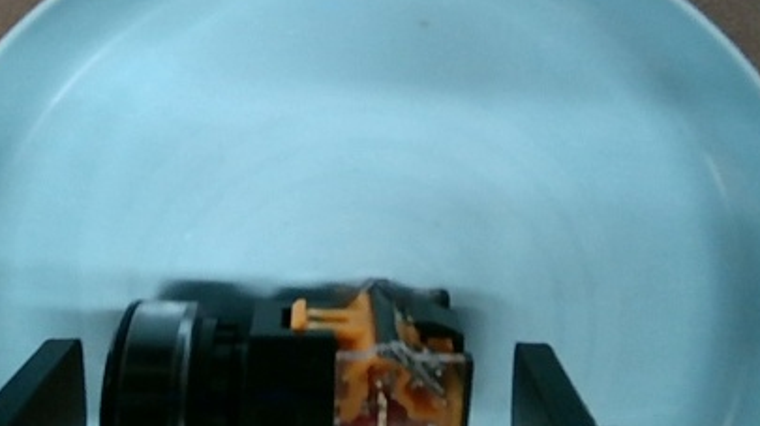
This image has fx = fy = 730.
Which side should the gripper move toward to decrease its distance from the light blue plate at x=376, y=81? Right
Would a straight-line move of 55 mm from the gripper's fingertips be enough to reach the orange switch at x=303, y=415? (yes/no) Yes
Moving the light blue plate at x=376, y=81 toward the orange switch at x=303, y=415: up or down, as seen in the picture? Down
